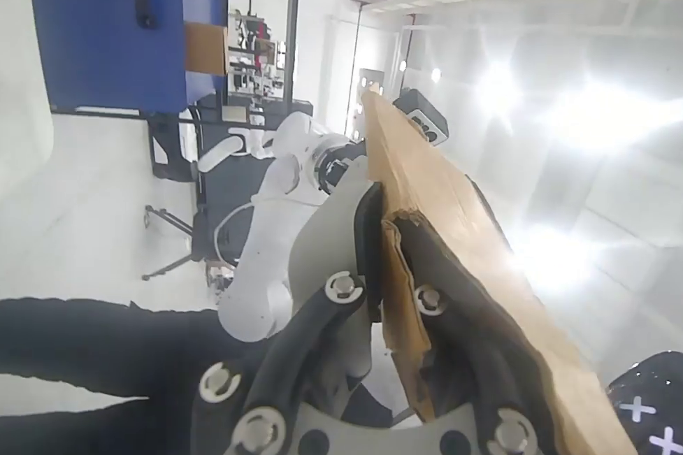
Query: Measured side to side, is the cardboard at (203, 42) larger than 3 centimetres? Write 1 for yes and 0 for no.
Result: 1
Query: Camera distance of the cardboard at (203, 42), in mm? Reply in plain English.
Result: The cardboard at (203, 42) appears at a camera distance of 579 millimetres.
